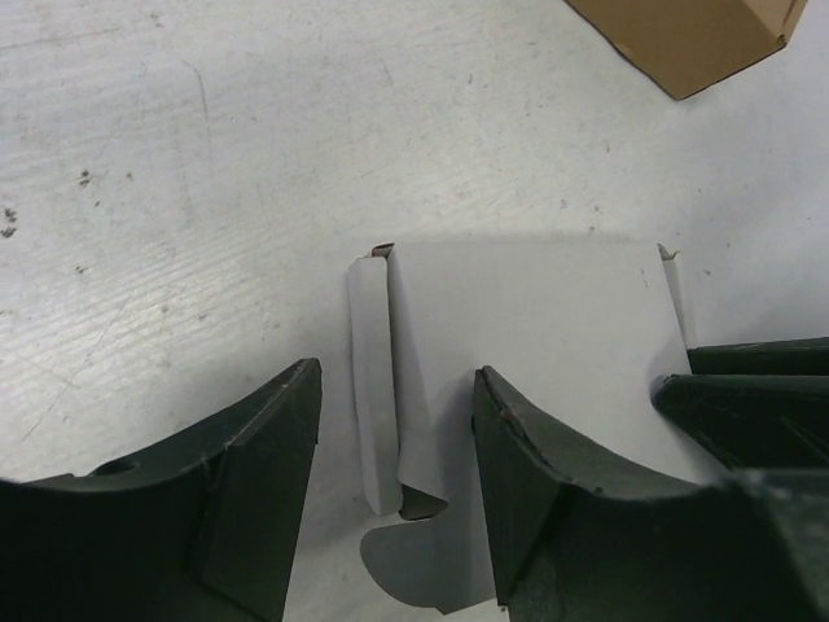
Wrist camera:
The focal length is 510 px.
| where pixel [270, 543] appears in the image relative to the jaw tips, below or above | below |
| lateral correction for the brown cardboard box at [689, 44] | right: 0.121m |
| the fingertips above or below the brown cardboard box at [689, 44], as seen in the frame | below |
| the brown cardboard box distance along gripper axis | 0.147m |
